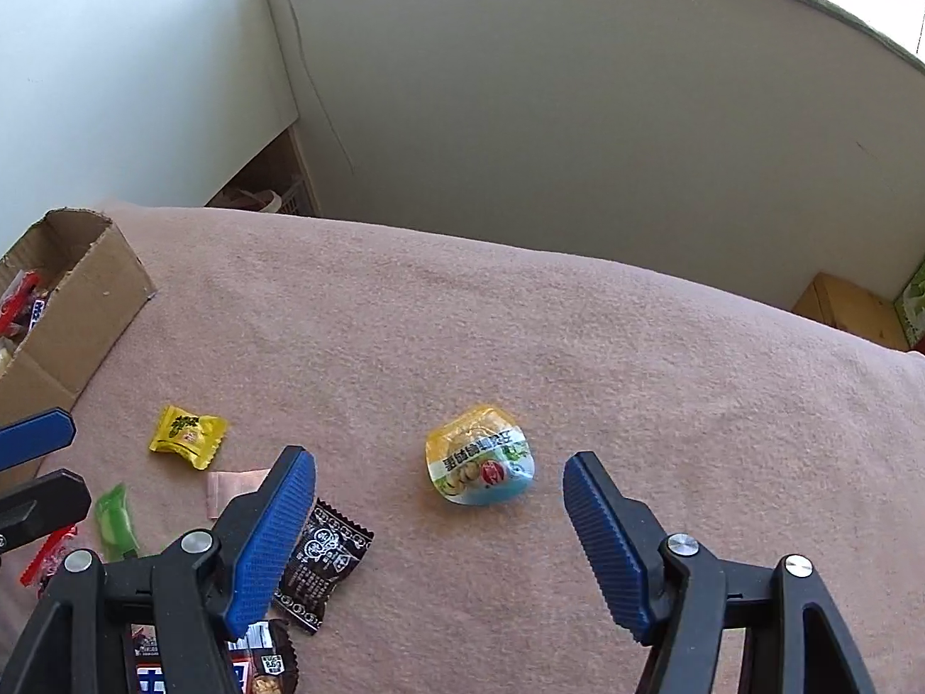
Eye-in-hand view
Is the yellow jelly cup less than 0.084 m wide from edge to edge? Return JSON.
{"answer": true}
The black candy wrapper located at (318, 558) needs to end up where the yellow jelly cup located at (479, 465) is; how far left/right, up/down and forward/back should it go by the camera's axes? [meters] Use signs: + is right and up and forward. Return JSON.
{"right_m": 0.062, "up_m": 0.036, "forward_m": 0.010}
